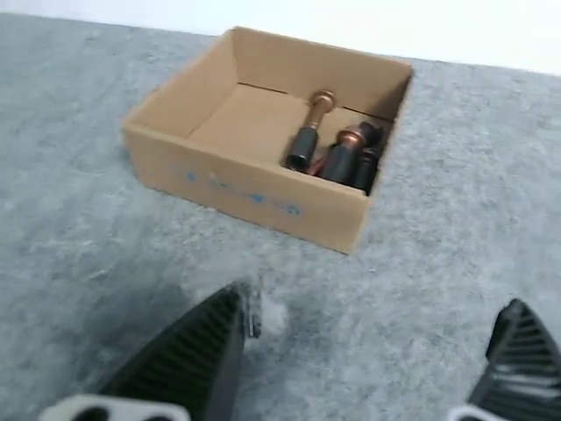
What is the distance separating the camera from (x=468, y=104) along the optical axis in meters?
0.377

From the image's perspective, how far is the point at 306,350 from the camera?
0.656 ft

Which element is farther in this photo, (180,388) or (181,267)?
(181,267)

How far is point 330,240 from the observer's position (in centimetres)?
24.7

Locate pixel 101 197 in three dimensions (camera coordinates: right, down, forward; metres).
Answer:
(-0.122, -0.009, 0.254)

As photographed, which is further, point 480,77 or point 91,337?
point 480,77

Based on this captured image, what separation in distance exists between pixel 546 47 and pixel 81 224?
477mm

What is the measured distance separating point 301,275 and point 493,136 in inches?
8.98

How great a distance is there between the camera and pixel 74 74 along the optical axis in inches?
13.59

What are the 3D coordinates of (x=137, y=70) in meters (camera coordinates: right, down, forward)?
(-0.141, -0.128, 0.361)

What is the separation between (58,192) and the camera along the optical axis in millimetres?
253

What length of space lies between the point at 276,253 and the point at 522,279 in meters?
0.151

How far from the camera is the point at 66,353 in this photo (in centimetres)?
18.9

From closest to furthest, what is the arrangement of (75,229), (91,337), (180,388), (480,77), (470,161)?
(180,388) < (91,337) < (75,229) < (470,161) < (480,77)

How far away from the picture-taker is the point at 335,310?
21.6cm

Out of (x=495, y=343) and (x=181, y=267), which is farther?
(x=181, y=267)

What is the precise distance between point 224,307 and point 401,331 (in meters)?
0.136

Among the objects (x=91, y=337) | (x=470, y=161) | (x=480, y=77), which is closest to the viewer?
(x=91, y=337)

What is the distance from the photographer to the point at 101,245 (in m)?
0.231

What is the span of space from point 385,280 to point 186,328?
158mm

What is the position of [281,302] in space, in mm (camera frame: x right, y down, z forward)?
(-6, 50, 217)

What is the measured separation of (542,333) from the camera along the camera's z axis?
0.094 meters

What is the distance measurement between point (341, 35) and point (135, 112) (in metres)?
0.277
